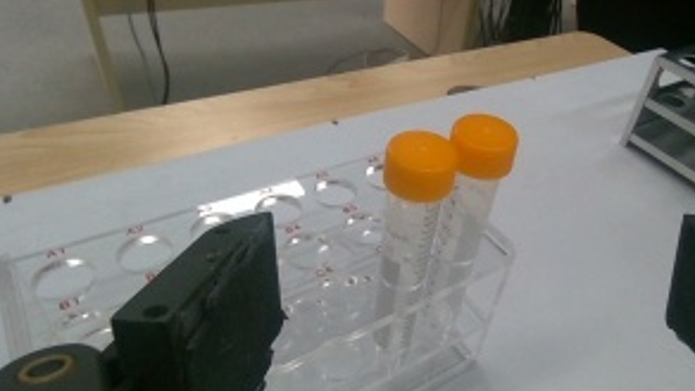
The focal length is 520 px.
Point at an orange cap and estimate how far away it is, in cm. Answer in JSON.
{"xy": [486, 139], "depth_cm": 15.5}
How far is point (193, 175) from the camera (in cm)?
31.3
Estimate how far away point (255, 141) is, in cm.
34.6
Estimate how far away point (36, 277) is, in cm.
15.9
